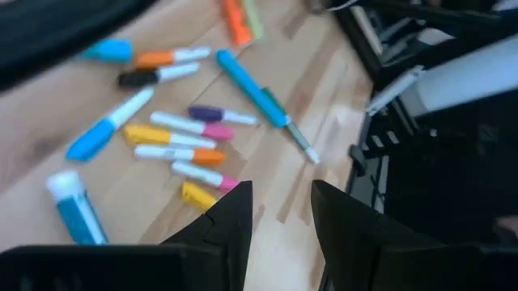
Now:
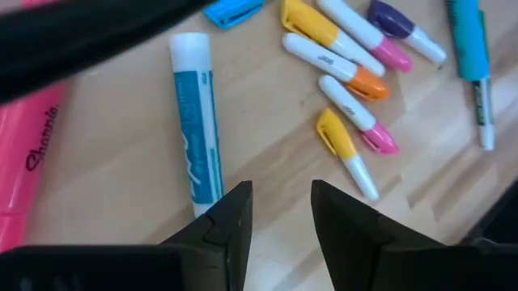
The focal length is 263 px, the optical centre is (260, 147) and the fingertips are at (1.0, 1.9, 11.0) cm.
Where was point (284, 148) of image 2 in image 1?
[163, 221]
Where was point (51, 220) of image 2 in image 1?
out of view
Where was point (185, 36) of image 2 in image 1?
[58, 177]
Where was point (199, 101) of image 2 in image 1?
[80, 215]
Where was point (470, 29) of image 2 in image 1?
[262, 100]
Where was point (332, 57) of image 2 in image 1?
[173, 149]
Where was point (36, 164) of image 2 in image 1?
out of view
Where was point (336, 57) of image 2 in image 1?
[176, 149]
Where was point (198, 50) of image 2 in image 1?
[71, 182]
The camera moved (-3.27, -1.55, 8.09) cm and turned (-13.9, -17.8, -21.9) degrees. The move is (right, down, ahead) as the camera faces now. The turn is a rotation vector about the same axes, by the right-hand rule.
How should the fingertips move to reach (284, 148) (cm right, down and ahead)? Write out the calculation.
In image 1: (163, 221)
Lens distortion: small
Corrected for the turn = (163, 221) rotated by (13.9, 17.8, 21.9) degrees = (242, 131)
Parallax in x = 242 - 284 = -42 px
Pixels from centre = 242 - 260 = -18 px
Depth = (focal length * move right - pixels from centre * move ahead) / parallax = (263 * (-3.27) - (-18) * 8.09) / (-42) = (-860.01 - (-145.62)) / (-42) = -714.39 / (-42) = 17.0 cm
Right of the camera = (x - centre x) * depth / focal length = (284 - 260) * 17.0 / 263 = 1.6 cm
Down from the camera = (y - centre y) * depth / focal length = (148 - 147) * 17.0 / 263 = 0.1 cm
From the fingertips = (right, down, depth) - fingertips = (1.6, 0.1, 17.0) - (1.0, 1.9, 11.0) = (0.6, -1.8, 6.0) cm
Would the fingertips close on that exact spot? no
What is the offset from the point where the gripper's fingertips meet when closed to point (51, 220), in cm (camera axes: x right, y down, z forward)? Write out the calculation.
In image 1: out of view, so can't triangulate
Depth ≈ 11.8 cm
Right of the camera = (x - centre x) * depth / focal length = (51 - 260) * 11.8 / 263 = -9.4 cm
Down from the camera = (y - centre y) * depth / focal length = (220 - 147) * 11.8 / 263 = 3.3 cm
From the fingertips = (right, down, depth) - fingertips = (-9.4, 3.3, 11.8) - (1.0, 1.9, 11.0) = (-10.4, 1.4, 0.8) cm
Would the fingertips close on that exact spot? no
